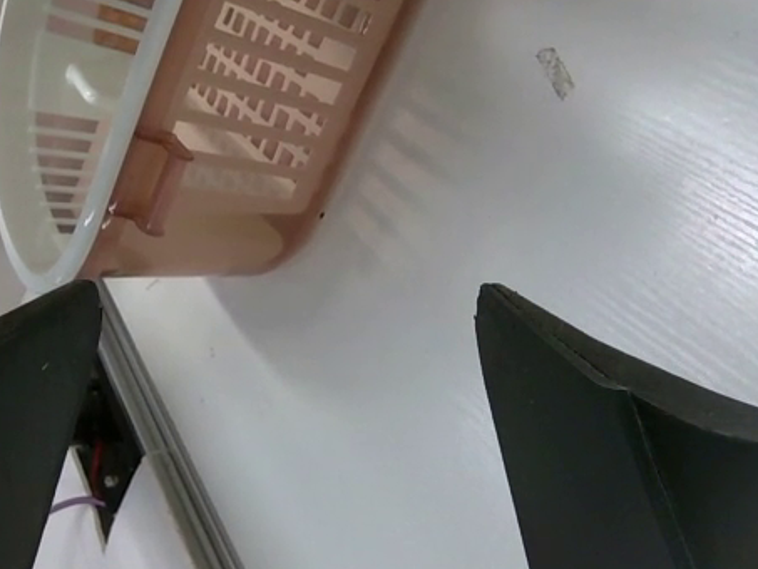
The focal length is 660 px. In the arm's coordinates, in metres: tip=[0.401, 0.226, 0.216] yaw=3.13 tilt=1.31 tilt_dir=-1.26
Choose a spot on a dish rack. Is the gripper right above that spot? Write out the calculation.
Dish rack: pixel (171, 123)
Going straight down, the gripper lands at: (656, 346)
Offset right in the picture ≈ -0.159 m
Offset up in the picture ≈ 0.112 m
Picture right, in the arm's axes = (cos(yaw), sin(yaw)) = (cos(3.13), sin(3.13)) = (-1.000, 0.012)
Picture up, in the arm's axes = (-sin(yaw), cos(yaw)) = (-0.012, -1.000)
Move = offset right × picture right + offset up × picture up = -0.159 × (-1.000, 0.012) + 0.112 × (-0.012, -1.000) = (0.158, -0.114) m
Goal = tip + move = (0.401, 0.226) + (0.158, -0.114) = (0.559, 0.112) m
Distance to move = √(0.158² + (-0.114)²) = 0.195 m
Lined up (within 0.02 m)? 0.195 ≥ 0.02, so no
